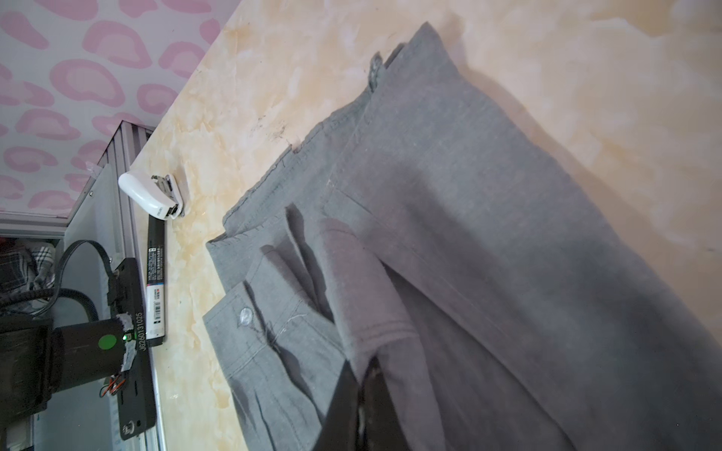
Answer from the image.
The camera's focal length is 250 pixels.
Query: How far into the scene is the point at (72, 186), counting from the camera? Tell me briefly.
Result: Depth: 47.2 centimeters.
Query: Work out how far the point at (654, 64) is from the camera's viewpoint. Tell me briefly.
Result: Estimated at 10.9 centimeters.
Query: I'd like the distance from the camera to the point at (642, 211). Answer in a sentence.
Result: That's 10.7 centimeters.
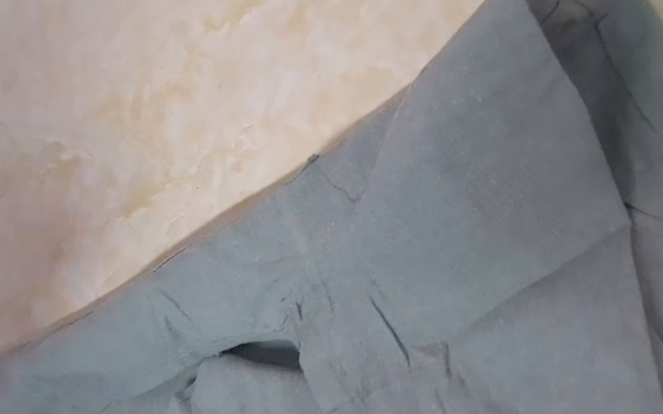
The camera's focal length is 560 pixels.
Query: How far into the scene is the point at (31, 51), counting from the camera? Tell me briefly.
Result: Depth: 53.1 centimeters.
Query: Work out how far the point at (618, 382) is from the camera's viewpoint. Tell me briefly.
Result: Estimated at 17.6 centimeters.
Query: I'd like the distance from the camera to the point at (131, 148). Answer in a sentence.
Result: That's 43.4 centimeters.
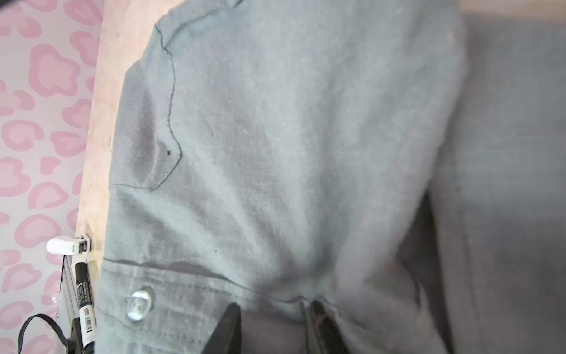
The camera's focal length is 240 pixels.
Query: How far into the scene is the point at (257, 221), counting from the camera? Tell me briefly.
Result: Depth: 10.0 centimeters.
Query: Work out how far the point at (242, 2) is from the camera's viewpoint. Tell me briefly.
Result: Estimated at 11.7 centimeters.
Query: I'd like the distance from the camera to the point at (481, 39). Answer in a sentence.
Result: That's 6.8 centimeters.
